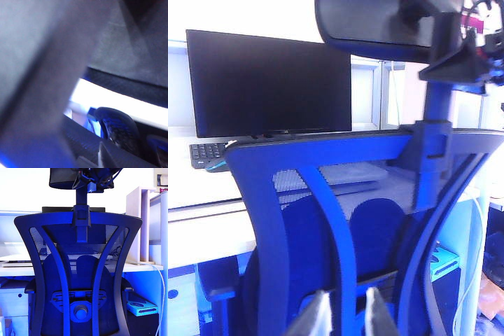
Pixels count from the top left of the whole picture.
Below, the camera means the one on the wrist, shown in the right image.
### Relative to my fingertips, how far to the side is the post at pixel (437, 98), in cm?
right by 8.3 cm

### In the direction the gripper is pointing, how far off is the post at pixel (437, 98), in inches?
14.1 in

